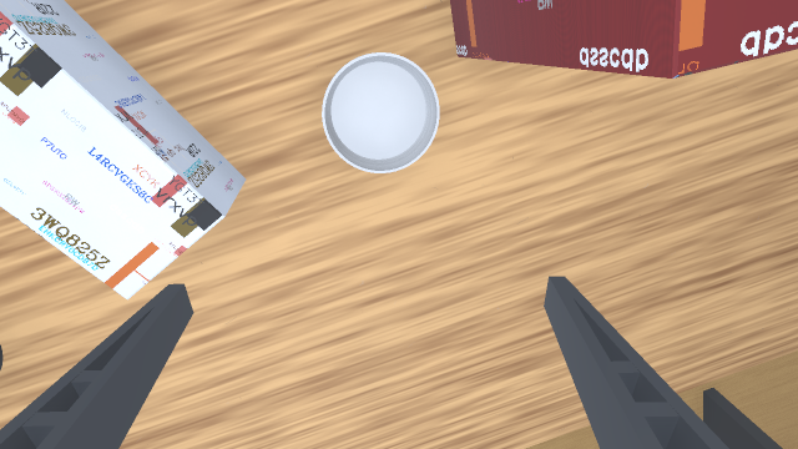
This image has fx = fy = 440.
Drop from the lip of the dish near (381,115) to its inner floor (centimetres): 1.4
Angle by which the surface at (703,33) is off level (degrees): 0
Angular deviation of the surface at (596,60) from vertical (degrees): 0
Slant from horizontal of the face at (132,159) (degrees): 0
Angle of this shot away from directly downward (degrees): 24
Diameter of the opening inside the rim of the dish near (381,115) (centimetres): 6.9
